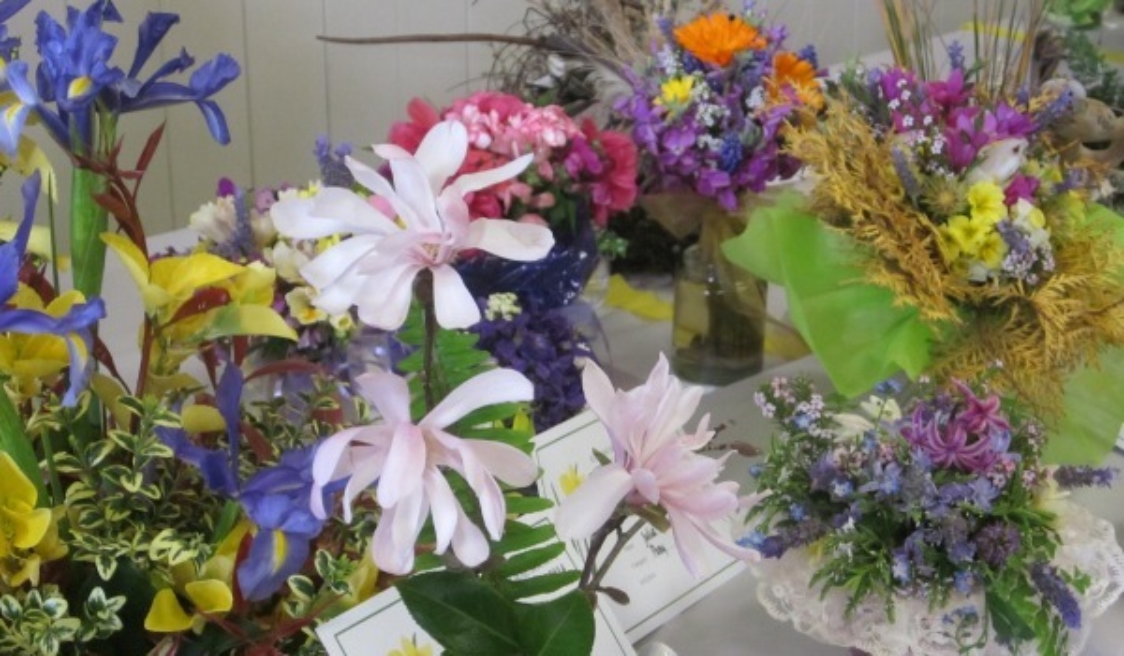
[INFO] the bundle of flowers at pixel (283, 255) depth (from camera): 4.1 feet.
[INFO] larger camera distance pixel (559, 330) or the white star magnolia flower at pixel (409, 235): Pixel (559, 330).
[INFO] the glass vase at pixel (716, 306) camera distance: 4.8 feet.
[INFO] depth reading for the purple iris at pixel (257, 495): 2.7 feet.
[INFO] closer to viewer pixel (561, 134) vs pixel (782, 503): Pixel (782, 503).
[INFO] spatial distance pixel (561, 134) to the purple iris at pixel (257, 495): 1.7 feet.
